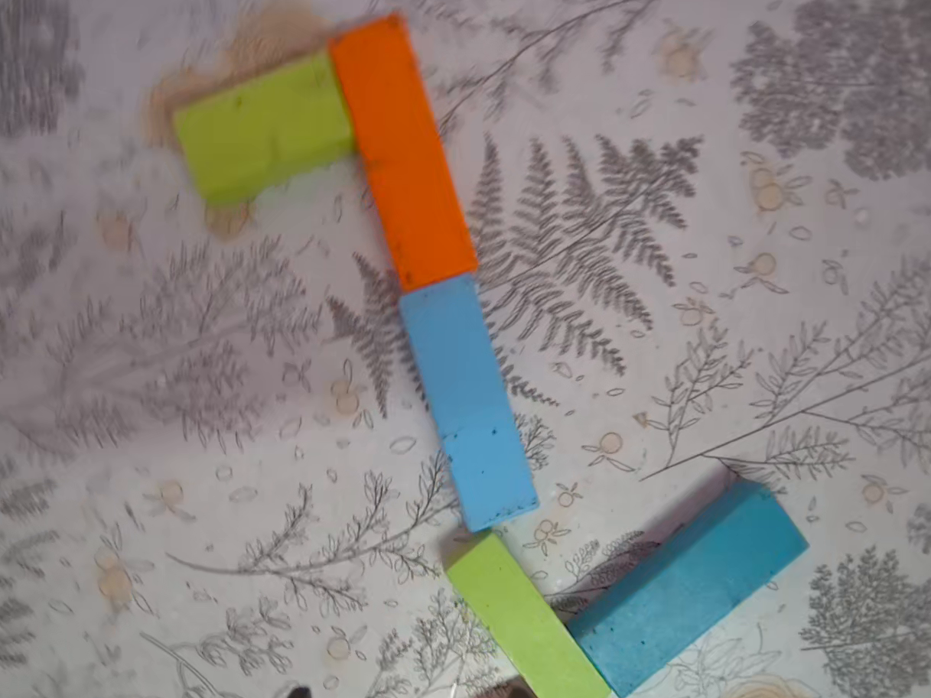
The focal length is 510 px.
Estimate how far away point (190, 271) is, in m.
0.20
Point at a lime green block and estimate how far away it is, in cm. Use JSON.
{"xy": [487, 576], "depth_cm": 19.4}
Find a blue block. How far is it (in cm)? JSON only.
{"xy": [461, 378], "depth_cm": 18.9}
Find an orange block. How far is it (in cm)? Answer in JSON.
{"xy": [375, 63], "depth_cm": 18.3}
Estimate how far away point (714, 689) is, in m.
0.21
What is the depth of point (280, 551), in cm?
20.6
